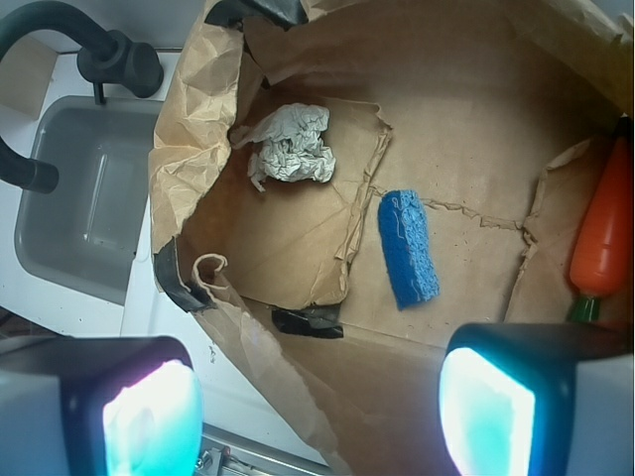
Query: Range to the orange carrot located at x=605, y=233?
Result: 7 inches.
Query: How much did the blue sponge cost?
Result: I can't tell what the sponge cost from a photo.
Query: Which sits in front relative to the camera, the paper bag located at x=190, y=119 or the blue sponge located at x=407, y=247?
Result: The paper bag.
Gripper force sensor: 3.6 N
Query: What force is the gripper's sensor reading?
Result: The gripper's force sensor reads 3.6 N.
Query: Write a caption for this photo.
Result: A gripper looks down into a brown paper bag holding a blue sponge, crumpled paper and an orange carrot, with a grey sink beside it.
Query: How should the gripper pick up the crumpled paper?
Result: Close the jaws gently around it so that it doesn't tear or get squashed flat.
